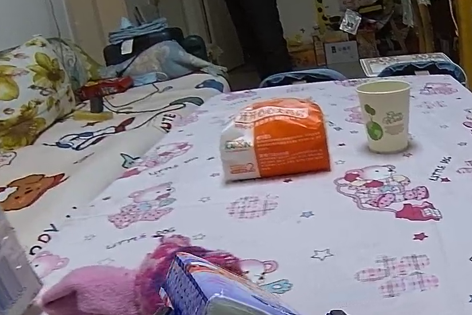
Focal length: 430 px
Imagine wiping the image blank with a sideways stroke beginning at the left border. Does the paper cup vanish ahead of the centre point?
Answer:
no
Measuring sideways from the paper cup, which edge of the frame, right or left, could a ruler reach in the shortest distance?
Answer:
right
